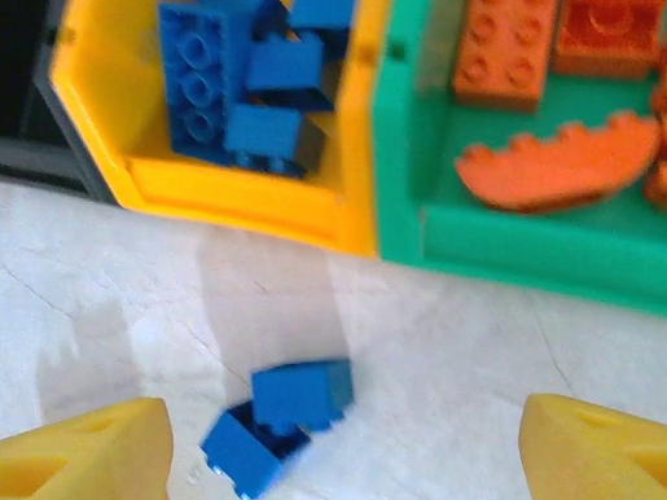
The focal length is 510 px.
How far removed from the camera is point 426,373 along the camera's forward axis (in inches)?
8.18

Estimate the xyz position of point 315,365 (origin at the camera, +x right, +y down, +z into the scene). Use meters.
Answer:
(-0.007, 0.045, 0.199)

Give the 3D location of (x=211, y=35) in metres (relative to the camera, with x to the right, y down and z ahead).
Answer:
(-0.049, -0.086, 0.200)

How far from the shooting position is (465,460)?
200mm

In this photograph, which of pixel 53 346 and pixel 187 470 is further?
pixel 53 346

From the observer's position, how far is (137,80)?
201 mm

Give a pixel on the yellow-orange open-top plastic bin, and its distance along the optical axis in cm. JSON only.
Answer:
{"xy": [238, 197], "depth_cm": 19.3}

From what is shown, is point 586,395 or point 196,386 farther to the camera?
point 196,386

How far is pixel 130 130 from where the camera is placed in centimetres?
20.4

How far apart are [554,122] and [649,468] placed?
0.15m

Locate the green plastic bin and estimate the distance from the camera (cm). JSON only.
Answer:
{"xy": [549, 242], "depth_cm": 15.2}

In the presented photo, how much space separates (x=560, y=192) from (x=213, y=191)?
0.408 ft

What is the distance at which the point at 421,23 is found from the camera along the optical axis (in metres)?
0.14

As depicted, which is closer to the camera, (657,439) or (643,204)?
(657,439)

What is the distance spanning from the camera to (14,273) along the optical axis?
28.6 cm

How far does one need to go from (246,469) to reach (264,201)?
10.2cm

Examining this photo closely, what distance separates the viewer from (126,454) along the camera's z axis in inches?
3.03

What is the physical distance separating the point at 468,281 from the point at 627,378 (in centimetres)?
6.6

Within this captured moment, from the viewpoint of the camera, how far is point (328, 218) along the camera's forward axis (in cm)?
18.2
